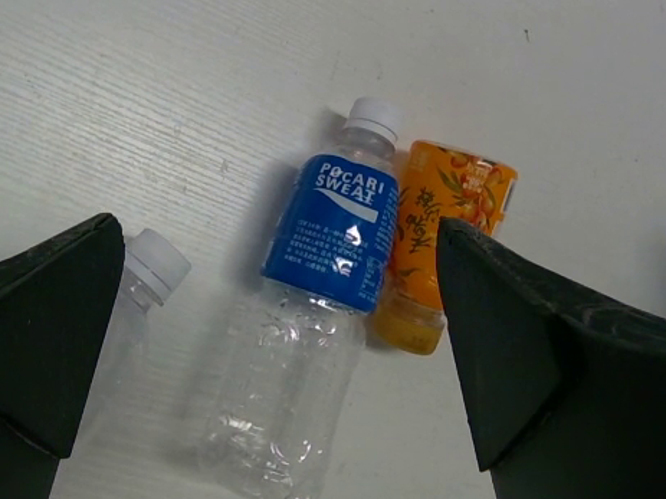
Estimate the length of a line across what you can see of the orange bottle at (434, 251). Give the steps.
True size ≈ 11.6 cm
Edge pixels: (402, 349), (468, 152)
Apparent size = √((468 − 402)² + (349 − 152)²) = 208 px
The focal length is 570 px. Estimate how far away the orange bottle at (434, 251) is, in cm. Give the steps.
Distance = focal length × true size / apparent size = 570 × 11.6 / 208 = 31.8 cm
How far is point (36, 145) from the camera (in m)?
0.277
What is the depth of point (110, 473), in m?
0.279
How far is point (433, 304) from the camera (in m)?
0.315
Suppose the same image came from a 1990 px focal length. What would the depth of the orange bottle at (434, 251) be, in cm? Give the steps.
Distance = focal length × true size / apparent size = 1990 × 11.6 / 208 = 111.0 cm
